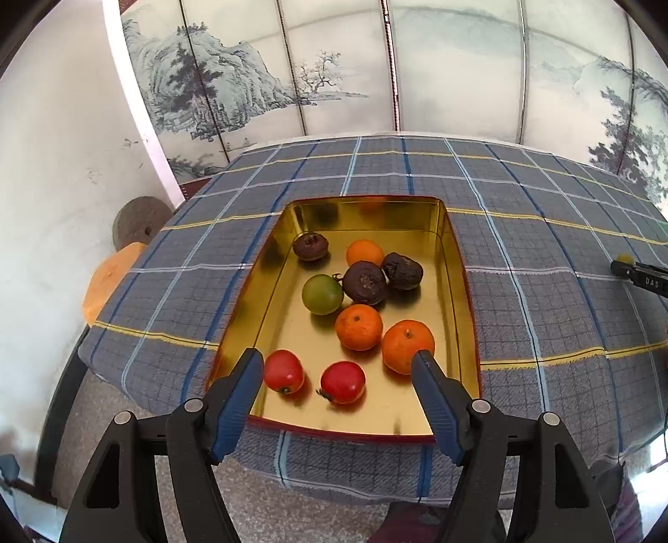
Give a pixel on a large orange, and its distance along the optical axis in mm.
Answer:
(408, 347), 171 mm

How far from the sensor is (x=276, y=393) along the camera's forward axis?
0.628ft

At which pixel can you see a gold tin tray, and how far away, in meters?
[457, 267], 0.202 meters

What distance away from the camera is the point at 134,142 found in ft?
3.783

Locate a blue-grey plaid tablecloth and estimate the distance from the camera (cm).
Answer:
(549, 267), 22.9 cm

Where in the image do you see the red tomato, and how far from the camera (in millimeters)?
(342, 382), 165 millimeters

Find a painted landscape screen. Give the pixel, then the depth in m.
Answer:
[249, 79], 0.963 m

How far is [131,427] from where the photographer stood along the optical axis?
5.3 cm

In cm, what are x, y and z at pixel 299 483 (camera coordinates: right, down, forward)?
(-2.6, 15.5, 14.6)

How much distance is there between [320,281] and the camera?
0.221 metres

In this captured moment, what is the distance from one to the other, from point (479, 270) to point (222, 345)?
0.819ft

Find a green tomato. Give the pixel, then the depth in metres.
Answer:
(322, 294), 0.215 metres

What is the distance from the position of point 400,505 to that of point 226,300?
0.835 ft

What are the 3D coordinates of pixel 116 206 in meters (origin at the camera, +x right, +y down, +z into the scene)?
(-1.280, -0.403, 1.126)

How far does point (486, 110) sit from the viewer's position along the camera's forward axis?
2.317ft

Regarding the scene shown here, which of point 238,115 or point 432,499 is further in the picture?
point 238,115

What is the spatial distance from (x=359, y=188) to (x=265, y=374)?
311mm

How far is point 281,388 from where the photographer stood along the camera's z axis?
0.561 ft

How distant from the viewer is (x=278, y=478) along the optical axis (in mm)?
151

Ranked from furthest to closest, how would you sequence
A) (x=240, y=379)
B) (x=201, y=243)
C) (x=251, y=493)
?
(x=251, y=493) > (x=201, y=243) > (x=240, y=379)

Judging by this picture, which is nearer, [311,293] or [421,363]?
[421,363]

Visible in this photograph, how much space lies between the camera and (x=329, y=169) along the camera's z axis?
0.460 metres

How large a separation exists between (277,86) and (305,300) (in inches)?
47.01
